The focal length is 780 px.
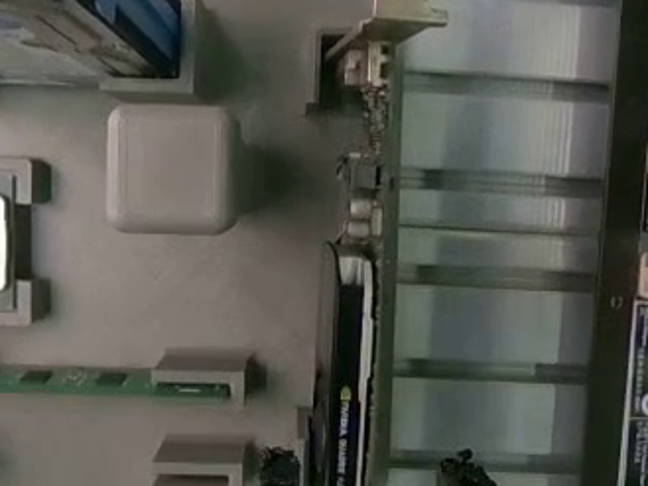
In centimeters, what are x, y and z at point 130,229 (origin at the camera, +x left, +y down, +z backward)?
(4.4, -0.3, -17.7)

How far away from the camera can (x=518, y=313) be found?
0.327 m

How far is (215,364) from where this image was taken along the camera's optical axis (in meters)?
0.307

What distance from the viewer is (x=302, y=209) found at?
317 millimetres

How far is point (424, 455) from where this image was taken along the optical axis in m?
0.331

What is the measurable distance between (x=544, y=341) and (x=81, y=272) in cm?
19.5

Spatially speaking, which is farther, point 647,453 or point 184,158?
point 647,453

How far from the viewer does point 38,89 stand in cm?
31.0

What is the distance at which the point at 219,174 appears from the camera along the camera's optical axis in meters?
0.175

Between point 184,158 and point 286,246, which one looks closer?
point 184,158

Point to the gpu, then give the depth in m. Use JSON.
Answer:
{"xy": [355, 335], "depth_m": 0.242}

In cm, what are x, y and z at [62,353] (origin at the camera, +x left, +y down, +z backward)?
(10.7, 4.5, -31.8)

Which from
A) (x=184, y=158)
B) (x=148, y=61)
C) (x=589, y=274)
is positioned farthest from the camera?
(x=589, y=274)

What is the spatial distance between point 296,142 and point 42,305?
12.2cm

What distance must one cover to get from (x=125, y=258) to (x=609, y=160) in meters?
0.198

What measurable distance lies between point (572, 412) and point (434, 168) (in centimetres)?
12.0

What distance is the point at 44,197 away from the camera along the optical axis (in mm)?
310

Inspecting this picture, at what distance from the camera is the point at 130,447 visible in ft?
1.055
